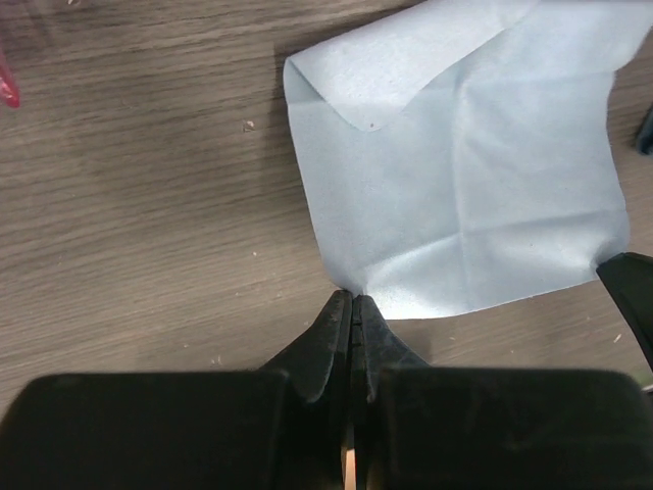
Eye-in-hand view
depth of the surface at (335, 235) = 15.1 cm.
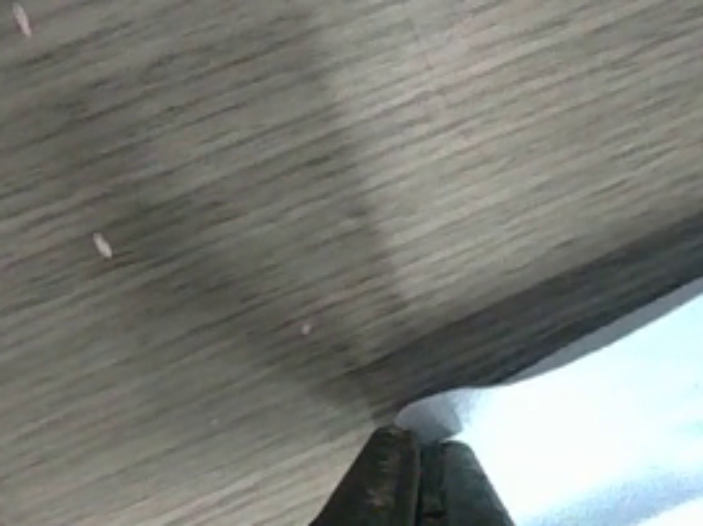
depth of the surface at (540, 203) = 14.2 cm.
